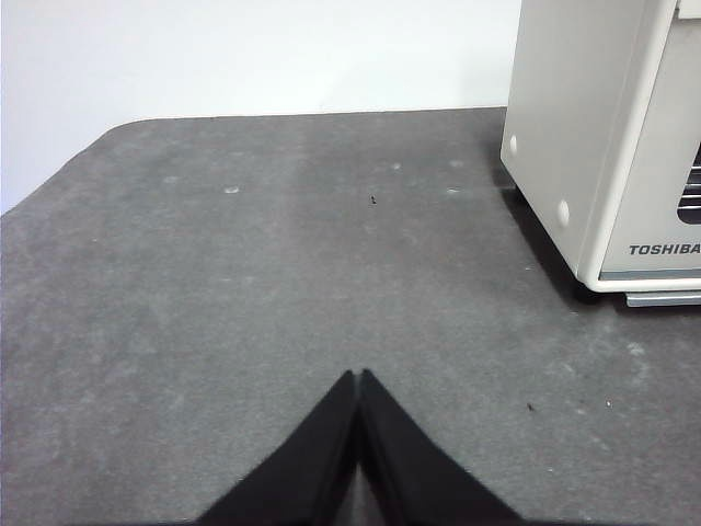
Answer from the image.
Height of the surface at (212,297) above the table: 0 cm.
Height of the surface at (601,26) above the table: 17 cm.
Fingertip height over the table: 12 cm.
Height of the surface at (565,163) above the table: 8 cm.
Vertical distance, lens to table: 21 cm.
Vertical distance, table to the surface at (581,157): 10 cm.
